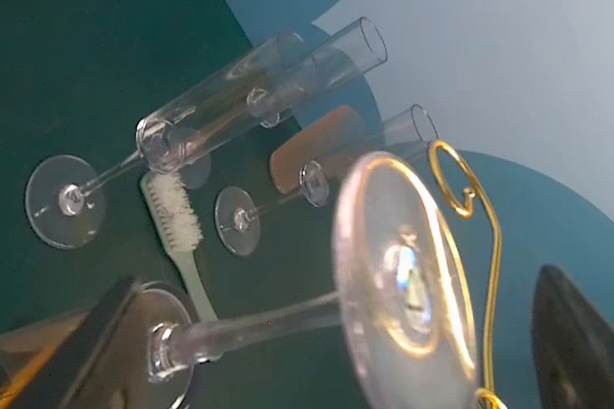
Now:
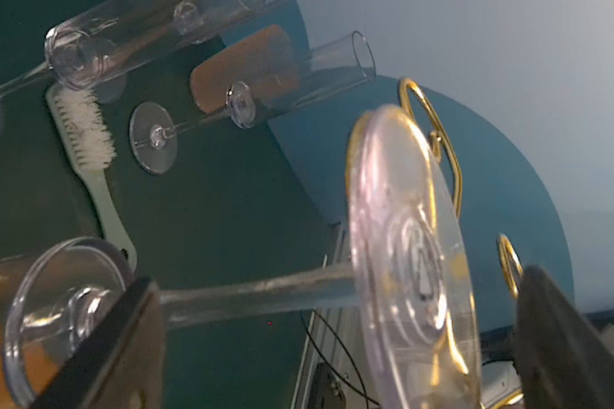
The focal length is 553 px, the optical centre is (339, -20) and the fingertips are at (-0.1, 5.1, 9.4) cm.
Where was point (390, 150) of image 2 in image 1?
[364, 186]
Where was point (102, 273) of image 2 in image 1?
[172, 312]
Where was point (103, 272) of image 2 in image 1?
[173, 312]
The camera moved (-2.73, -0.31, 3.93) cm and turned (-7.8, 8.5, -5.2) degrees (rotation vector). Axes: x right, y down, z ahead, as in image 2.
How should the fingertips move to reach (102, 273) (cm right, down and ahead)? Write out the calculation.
In image 1: (172, 312)
Lens distortion: small, but non-square pixels can throw off triangulation
Depth by eye ≈ 17.0 cm
Right of the camera ≈ -7.3 cm
Down from the camera ≈ 8.3 cm
Offset = (right, down, depth) − fingertips = (-7.3, 8.3, 17.0) − (-0.1, 5.1, 9.4) = (-7.2, 3.2, 7.6) cm
Is that point where the fingertips would close? no
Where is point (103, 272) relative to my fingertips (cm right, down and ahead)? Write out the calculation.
In image 1: (173, 312)
Lens distortion: small, but non-square pixels can throw off triangulation
Depth by eye ≈ 17.1 cm
Right of the camera ≈ -7.3 cm
Down from the camera ≈ 8.3 cm
Offset = (right, down, depth) − fingertips = (-7.3, 8.3, 17.1) − (-0.1, 5.1, 9.4) = (-7.2, 3.2, 7.7) cm
Is that point where the fingertips would close? no
